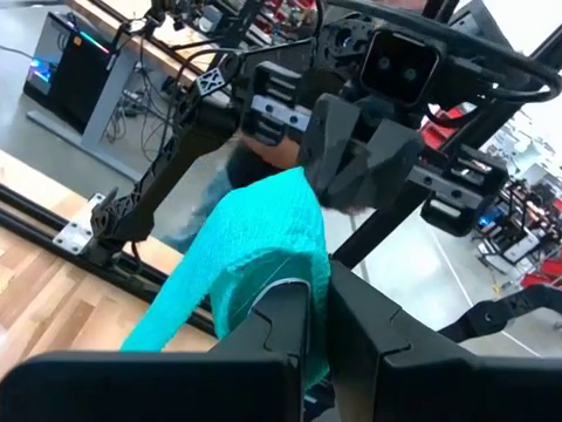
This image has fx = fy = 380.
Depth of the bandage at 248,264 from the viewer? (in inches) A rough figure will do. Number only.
4
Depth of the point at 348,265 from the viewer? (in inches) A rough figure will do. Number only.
26
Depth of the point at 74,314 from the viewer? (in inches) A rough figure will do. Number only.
24
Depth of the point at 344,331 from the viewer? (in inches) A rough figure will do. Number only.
3
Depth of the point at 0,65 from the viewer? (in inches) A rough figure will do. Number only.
86
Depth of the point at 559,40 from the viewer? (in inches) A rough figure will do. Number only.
19
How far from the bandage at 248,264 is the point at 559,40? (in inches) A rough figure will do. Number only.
22
